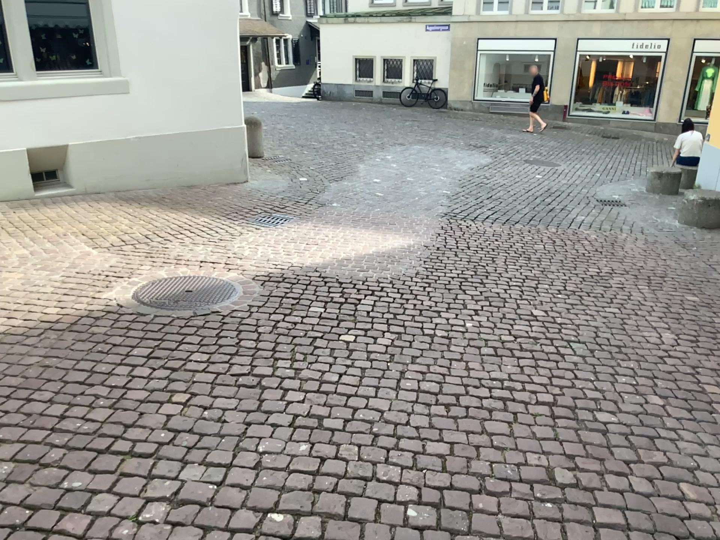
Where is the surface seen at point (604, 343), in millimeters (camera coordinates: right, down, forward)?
(1591, 462, 3789)

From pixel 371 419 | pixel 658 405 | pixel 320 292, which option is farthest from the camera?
pixel 320 292

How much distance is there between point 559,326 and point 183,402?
2.53 m

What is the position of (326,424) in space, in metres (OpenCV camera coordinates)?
(-0.12, 0.69, 2.68)

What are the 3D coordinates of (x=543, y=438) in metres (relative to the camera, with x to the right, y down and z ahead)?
(0.83, 0.74, 2.63)

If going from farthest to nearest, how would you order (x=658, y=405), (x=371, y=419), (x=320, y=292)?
1. (x=320, y=292)
2. (x=658, y=405)
3. (x=371, y=419)

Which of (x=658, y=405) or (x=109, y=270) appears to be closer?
(x=658, y=405)

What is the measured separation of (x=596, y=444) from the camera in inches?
103

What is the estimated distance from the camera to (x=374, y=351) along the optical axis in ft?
11.4

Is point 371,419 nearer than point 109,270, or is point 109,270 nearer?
point 371,419

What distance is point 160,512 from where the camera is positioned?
6.82 feet

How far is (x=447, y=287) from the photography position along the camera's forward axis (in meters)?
4.75

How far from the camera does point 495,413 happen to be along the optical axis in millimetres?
2840

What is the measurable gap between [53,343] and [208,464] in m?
1.54

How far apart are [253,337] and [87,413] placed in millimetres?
1106

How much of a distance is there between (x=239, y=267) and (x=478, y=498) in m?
3.21

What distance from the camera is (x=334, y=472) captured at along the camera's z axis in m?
2.34

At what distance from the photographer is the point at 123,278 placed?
4.53 metres

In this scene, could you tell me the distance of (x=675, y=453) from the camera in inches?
102

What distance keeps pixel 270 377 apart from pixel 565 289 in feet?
9.15

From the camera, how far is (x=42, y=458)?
2346mm

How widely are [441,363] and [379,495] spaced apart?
1264 millimetres

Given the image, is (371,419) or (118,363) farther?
(118,363)
